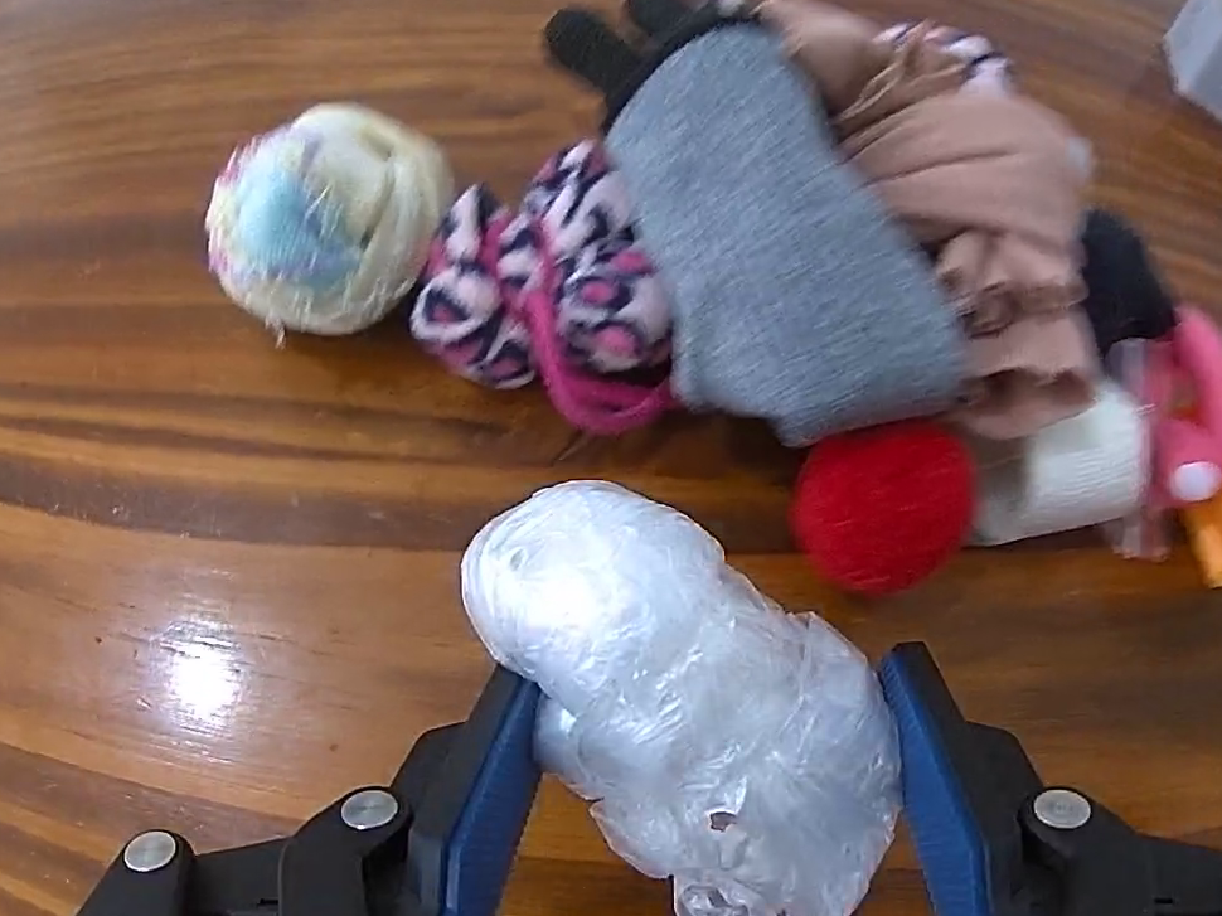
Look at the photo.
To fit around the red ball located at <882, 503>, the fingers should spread 4.0 cm.
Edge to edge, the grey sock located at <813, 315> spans 4.8 cm.
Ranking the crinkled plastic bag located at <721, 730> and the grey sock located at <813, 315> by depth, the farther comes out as the grey sock.
